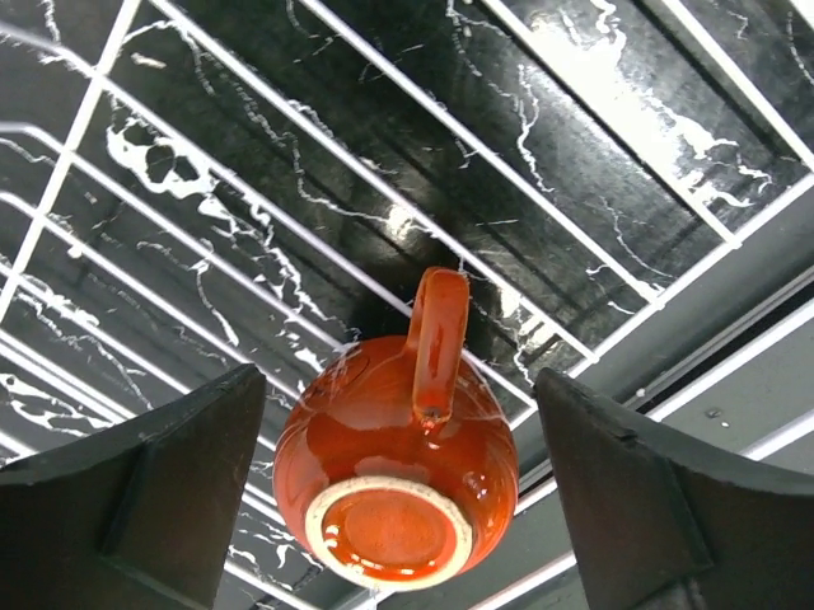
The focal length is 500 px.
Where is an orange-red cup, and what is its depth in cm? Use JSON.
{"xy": [396, 470], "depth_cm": 14.4}
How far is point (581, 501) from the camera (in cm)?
11.2
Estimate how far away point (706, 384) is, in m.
0.20
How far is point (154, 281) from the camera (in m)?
0.21
